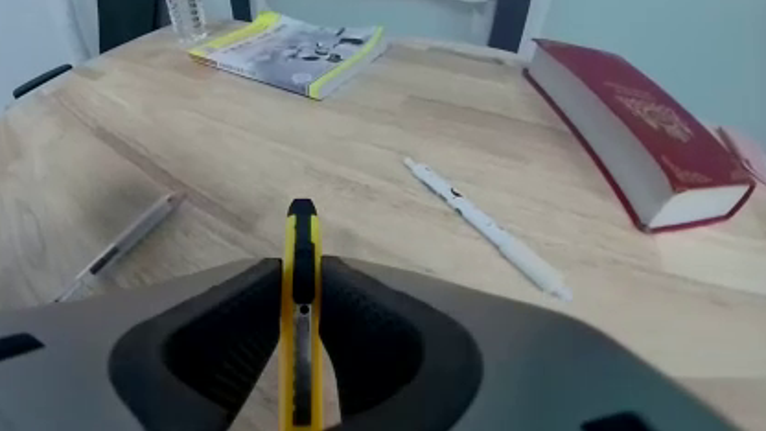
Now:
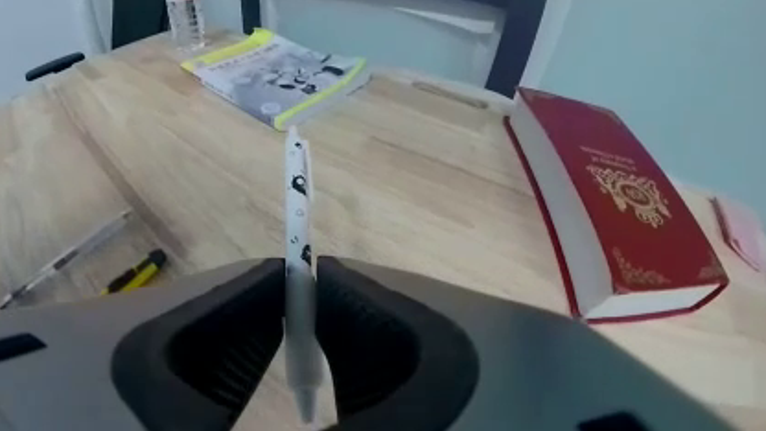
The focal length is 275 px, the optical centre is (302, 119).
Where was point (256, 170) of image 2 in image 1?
[304, 137]
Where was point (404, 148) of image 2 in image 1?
[442, 102]
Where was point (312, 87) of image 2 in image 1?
[336, 56]
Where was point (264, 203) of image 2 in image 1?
[322, 165]
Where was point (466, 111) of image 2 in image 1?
[485, 68]
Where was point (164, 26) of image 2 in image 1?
[159, 23]
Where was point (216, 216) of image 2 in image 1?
[275, 185]
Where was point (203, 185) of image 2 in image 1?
[250, 158]
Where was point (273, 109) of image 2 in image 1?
[305, 79]
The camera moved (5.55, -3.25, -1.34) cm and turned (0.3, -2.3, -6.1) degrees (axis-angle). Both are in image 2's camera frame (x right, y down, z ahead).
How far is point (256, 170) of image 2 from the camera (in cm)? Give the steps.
Same point in image 1: (304, 137)
Lens distortion: small
Without the rotation = (304, 137) rotated by (-0.3, 2.3, 6.1) degrees = (313, 139)
Disparity in x = 313 - 256 = 57 px
Pixels from centre = 313 - 302 = 11 px
Depth = (focal length * move right - pixels from centre * move ahead) / disparity = (275 * 5.55 - 11 * (-1.34)) / 57 = (1526.25 - (-14.74)) / 57 = 1540.99 / 57 = 27.0 cm
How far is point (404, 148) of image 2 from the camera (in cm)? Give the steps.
Same point in image 1: (442, 102)
Lens distortion: too large to triangulate
Depth by eye ~ 29.6 cm
